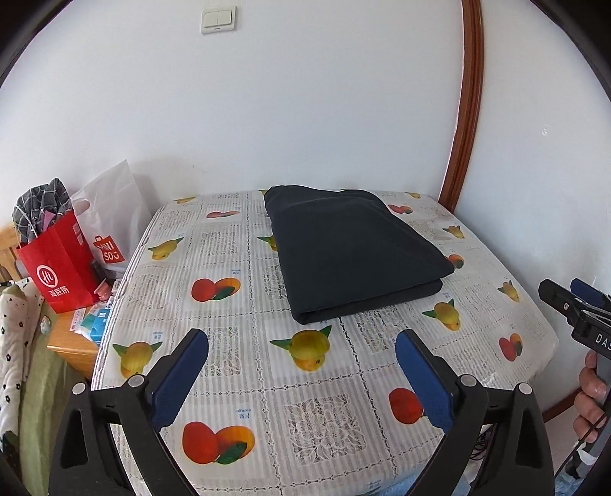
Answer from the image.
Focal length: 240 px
[INFO] point (273,274) / point (498,232) distance (centimeters): 74
[INFO] estimated depth of the dark garment located at (354,248) (centimeters): 36
[INFO] point (498,232) range from camera (centimeters): 58
[INFO] estimated 3D distance, point (348,226) to the dark garment located at (354,248) (centimeters): 5
[INFO] point (439,199) distance to camera (centimeters): 81
